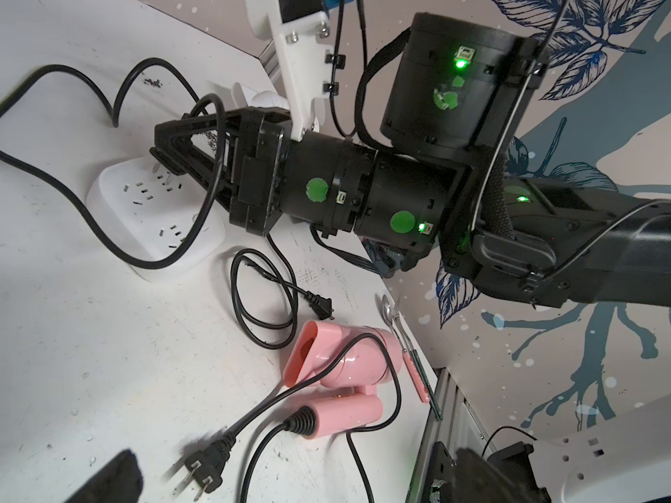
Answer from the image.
> To center the white power strip at (145, 204) on the gripper's axis, what sideways and vertical motion is required? Answer in centimetres.
12.2 cm to the left; 1.7 cm up
> Estimate the left/right move needed to align the gripper with the black plug at (206, 462). Answer in centimetres.
6.1 cm to the left
> How far forward is the white power strip at (145, 204), measured from the fingertips along where the gripper points? Answer in centimetres.
20.3 cm
> How far does the arm still need to advance before the fingertips are even with the black plug at (206, 462)? Answer in centimetres.
8.8 cm
